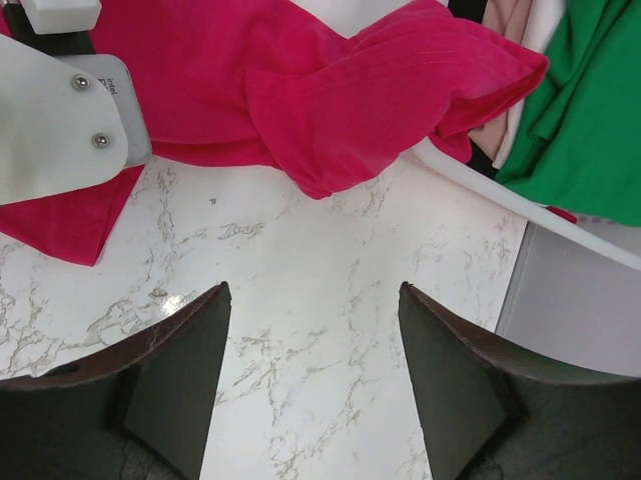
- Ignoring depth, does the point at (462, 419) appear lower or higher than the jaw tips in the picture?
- lower
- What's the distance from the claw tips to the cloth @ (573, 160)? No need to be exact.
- 26 cm
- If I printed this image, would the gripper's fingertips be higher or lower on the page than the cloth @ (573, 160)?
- lower
